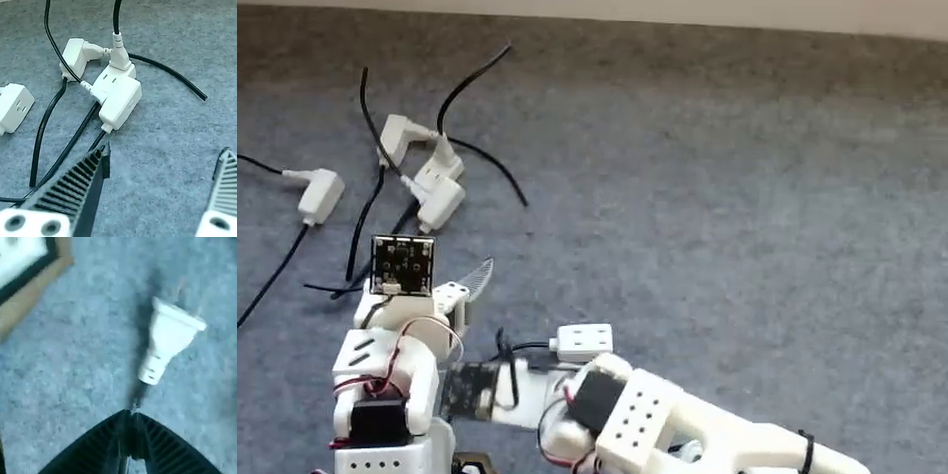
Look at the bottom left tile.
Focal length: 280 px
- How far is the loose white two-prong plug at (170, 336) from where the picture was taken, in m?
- Close to 0.125 m.
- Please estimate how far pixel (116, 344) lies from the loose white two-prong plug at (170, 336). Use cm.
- Roughly 2.6 cm.
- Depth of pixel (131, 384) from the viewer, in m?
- 0.141 m.
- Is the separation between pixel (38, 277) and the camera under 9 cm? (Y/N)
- N
